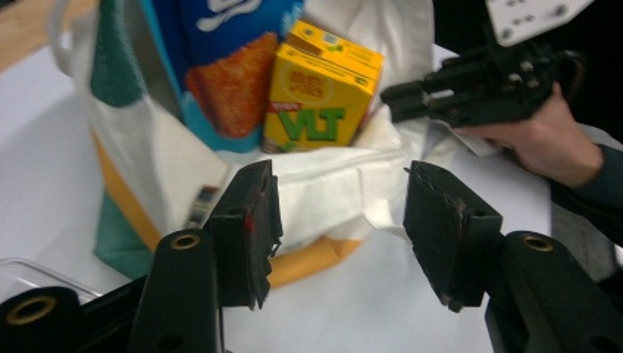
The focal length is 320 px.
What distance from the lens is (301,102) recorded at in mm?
216

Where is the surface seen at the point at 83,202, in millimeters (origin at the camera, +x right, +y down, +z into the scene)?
(-166, 19, 230)

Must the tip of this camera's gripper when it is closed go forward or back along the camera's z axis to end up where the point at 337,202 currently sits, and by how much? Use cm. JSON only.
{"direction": "forward", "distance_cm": 6.8}

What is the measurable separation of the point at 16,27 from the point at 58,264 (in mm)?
267

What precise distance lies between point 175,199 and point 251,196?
0.096 m

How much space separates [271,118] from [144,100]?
12.0cm

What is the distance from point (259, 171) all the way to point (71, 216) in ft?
0.650

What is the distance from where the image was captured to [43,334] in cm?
5.2

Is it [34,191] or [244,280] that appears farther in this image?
[34,191]

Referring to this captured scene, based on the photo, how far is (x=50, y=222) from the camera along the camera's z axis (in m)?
0.219

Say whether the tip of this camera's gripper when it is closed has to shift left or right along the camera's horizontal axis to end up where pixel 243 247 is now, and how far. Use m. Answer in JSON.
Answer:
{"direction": "left", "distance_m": 0.026}

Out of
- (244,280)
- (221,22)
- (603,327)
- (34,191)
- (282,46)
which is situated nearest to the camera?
(603,327)

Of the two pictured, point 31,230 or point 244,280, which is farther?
point 31,230

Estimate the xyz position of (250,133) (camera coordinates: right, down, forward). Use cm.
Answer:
(-4.9, -3.5, 25.7)

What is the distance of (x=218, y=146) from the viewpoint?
26.5 cm

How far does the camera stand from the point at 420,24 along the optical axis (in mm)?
295

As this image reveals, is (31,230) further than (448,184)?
Yes

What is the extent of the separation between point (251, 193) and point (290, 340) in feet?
0.546

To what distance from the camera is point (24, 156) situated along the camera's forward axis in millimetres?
238

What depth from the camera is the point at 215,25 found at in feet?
0.537

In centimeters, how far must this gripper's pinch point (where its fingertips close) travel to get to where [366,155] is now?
8.6

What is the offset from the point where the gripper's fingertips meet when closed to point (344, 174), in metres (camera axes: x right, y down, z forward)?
(0.009, -0.003, 0.072)

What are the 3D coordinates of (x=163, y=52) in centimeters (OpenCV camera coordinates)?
(-7.0, -5.9, 15.1)

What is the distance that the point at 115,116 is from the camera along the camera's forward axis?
0.138 meters

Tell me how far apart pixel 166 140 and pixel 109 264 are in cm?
9.1

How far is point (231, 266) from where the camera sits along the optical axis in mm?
77

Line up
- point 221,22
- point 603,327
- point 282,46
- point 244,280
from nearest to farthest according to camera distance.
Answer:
point 603,327 → point 244,280 → point 221,22 → point 282,46
